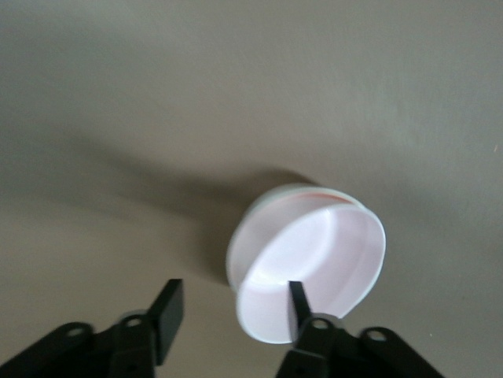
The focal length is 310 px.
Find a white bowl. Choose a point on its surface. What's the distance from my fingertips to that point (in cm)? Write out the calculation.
Where the fingertips would meet: pixel (234, 307), depth ≈ 16.4 cm
White bowl: pixel (311, 235), depth ≈ 24.5 cm
Ahead = object depth - fingertip depth = 24.5 - 16.4 = 8.1 cm
Right of the fingertips ≈ 5.7 cm
Down from the fingertips ≈ -2.7 cm
Distance = √(ahead² + right² + down²) = √(8.1² + 5.7² + (-2.7)²) = 10.3 cm
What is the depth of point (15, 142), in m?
0.219
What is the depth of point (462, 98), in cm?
23.9
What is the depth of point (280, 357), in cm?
30.0
